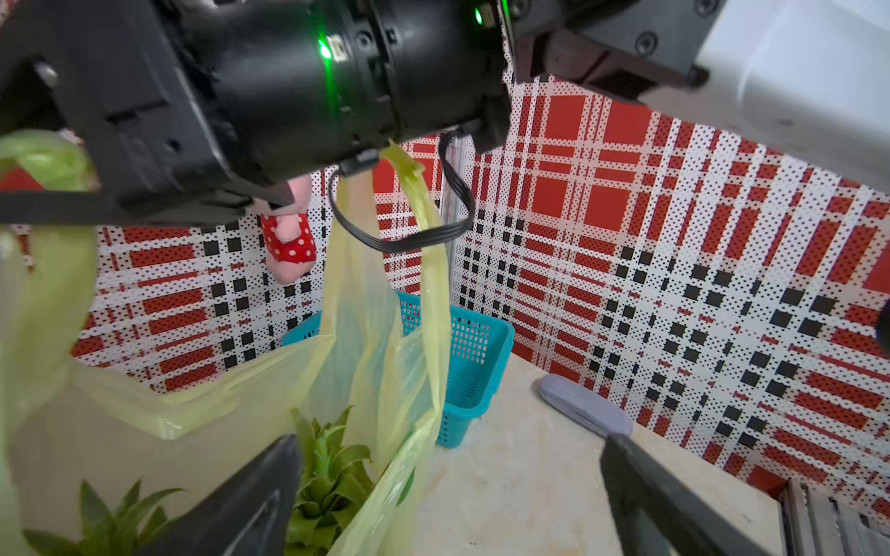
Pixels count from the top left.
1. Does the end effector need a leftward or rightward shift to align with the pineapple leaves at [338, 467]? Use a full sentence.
To bring the tool in line with the pineapple leaves at [338, 467], nudge it left.
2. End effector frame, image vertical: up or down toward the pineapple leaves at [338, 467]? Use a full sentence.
To point straight at the pineapple leaves at [338, 467], the robot's hand shifts in its camera picture down.
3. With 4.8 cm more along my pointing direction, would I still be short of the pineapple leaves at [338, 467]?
yes
